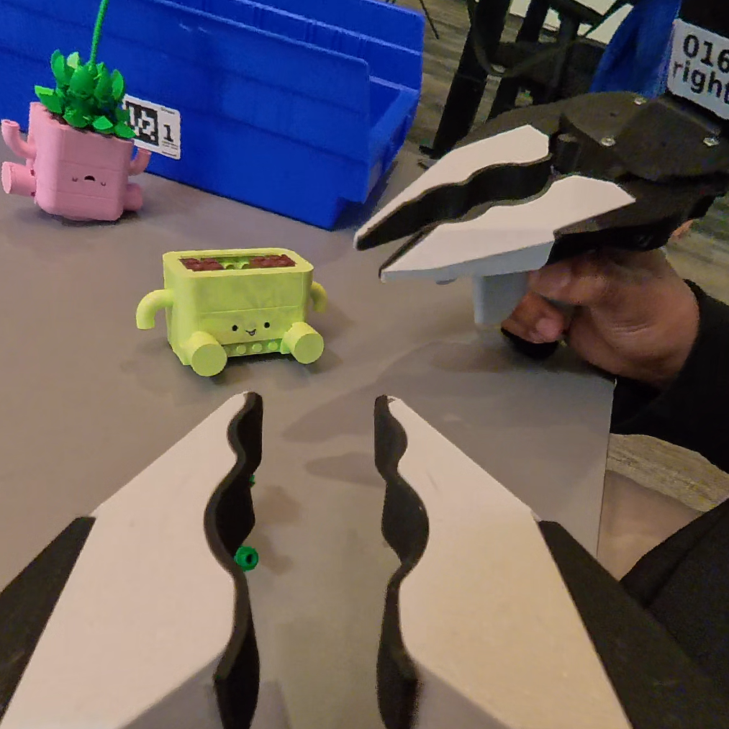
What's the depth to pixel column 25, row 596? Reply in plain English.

Around 72 mm.

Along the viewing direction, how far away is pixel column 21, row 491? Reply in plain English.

Estimated at 195 mm.

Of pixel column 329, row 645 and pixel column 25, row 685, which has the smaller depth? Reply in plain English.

pixel column 25, row 685

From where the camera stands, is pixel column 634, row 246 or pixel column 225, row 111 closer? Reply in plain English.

Pixel column 634, row 246 is in front.

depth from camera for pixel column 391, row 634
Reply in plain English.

Roughly 73 mm.

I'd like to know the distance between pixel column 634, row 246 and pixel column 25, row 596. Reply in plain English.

approx 242 mm

